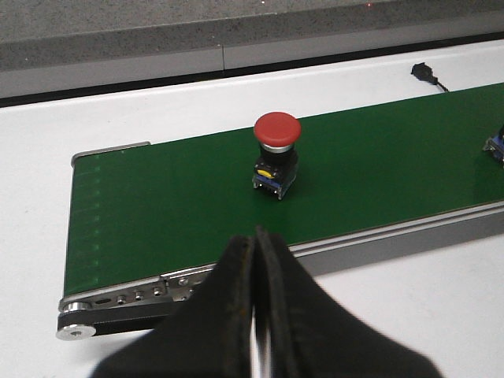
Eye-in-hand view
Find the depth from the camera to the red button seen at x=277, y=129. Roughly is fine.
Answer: Roughly 301 mm
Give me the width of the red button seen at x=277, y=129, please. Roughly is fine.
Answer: Roughly 36 mm
